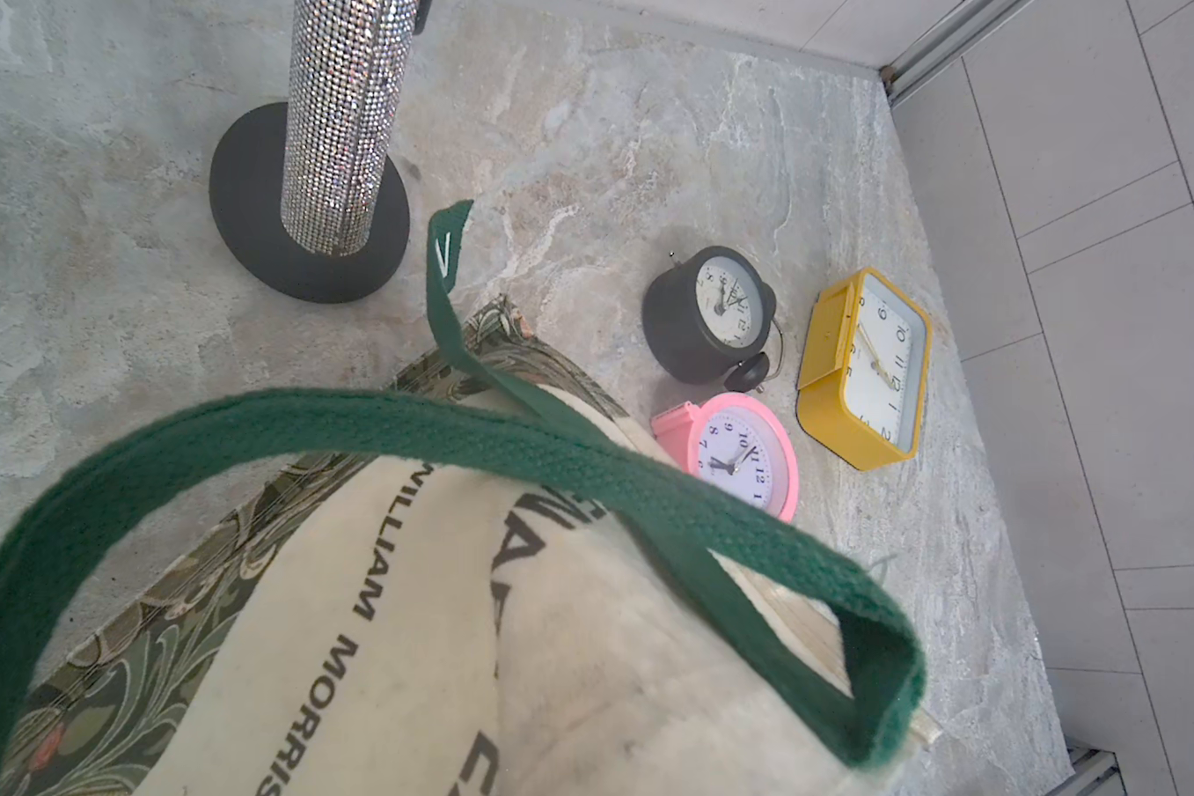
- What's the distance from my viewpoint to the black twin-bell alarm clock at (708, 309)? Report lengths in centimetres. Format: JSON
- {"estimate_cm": 43.1}
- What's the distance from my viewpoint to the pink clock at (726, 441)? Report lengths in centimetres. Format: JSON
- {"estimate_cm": 43.9}
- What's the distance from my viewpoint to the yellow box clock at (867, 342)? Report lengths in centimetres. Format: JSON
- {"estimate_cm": 49.9}
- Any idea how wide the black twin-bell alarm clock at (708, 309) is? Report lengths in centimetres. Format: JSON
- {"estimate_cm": 10.2}
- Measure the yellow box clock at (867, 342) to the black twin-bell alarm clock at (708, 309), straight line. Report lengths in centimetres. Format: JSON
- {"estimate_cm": 17.1}
